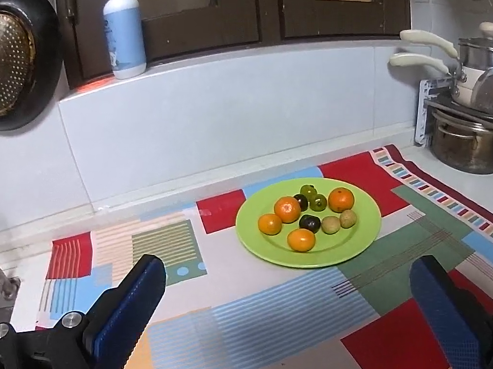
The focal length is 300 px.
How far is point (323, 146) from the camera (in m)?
0.589
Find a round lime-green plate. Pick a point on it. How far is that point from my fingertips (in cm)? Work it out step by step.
Where the fingertips would meet: at (287, 250), depth ≈ 13.1 cm
Round lime-green plate: at (333, 249), depth ≈ 38.7 cm
Forward = object depth − fingertip depth = 38.7 − 13.1 = 25.6 cm
Right of the fingertips ≈ 6.1 cm
Down from the fingertips ≈ 6.8 cm
Distance = √(forward² + right² + down²) = √(25.6² + 6.1² + 6.8²) = 27.2 cm
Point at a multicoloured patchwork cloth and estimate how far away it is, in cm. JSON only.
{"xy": [260, 367], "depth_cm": 25.2}
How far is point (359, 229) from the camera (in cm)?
41.7
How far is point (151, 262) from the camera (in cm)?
9.8
